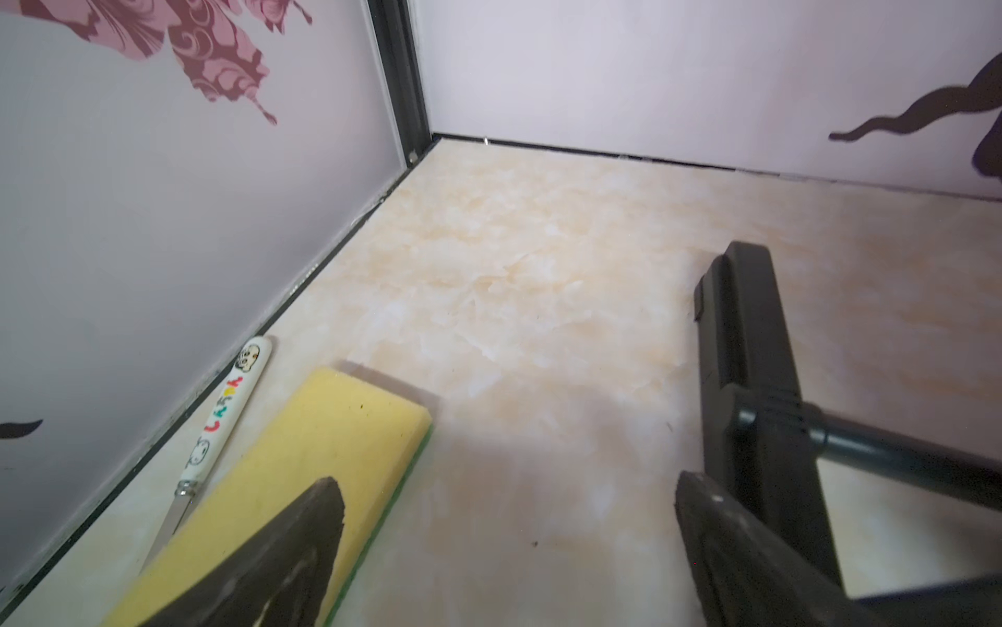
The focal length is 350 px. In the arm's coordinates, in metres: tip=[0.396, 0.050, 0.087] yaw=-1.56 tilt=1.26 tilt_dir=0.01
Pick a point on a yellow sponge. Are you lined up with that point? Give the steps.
Yellow sponge: at (346, 432)
Going straight down, the gripper lands at: (509, 564)
Offset right in the image ≈ -0.078 m
Offset up in the image ≈ 0.047 m
Image right, in the arm's axes = (cos(yaw), sin(yaw)) = (cos(-1.56), sin(-1.56)) = (0.011, -1.000)
Image up, in the arm's axes = (-sin(yaw), cos(yaw)) = (1.000, 0.011)
Move = offset right * image right + offset up * image up = -0.078 * (0.011, -1.000) + 0.047 * (1.000, 0.011) = (0.046, 0.079) m
New position = tip + move = (0.396, 0.050) + (0.046, 0.079) = (0.442, 0.129) m
Length of the move = sqrt(0.046^2 + 0.079^2) = 0.091 m
Lined up (within 0.02 m)? 0.091 >= 0.02, so no
